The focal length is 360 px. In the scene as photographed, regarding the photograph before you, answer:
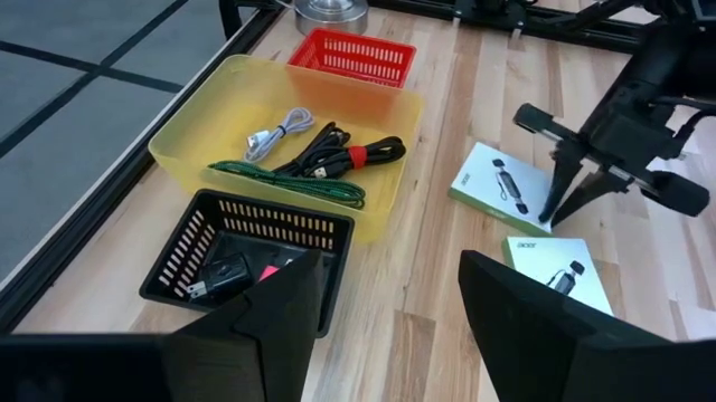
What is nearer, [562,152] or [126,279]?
[126,279]

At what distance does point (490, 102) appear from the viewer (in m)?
0.53

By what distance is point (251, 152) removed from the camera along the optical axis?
42.4 cm

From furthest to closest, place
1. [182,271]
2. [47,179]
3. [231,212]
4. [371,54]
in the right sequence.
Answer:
[47,179] → [371,54] → [231,212] → [182,271]

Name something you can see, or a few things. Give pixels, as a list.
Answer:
- red-and-black cable (347, 156)
- small silver cable (276, 131)

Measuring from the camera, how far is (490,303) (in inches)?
3.35

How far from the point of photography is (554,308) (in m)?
0.07

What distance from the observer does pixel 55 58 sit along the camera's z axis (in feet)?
6.43

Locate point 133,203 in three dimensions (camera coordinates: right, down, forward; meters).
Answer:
(-0.248, -0.001, 0.393)

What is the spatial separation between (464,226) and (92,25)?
2732mm

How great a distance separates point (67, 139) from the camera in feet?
5.29

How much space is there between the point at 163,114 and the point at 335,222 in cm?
29.1

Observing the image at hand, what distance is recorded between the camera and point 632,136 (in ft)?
1.04

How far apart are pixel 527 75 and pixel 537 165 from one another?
0.20 metres

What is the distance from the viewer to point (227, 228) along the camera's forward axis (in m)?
0.37

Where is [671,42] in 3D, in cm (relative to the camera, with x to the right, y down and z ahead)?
(27.0, -14.0, 31.2)

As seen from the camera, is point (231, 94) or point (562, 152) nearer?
point (562, 152)

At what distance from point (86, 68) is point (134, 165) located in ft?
6.76
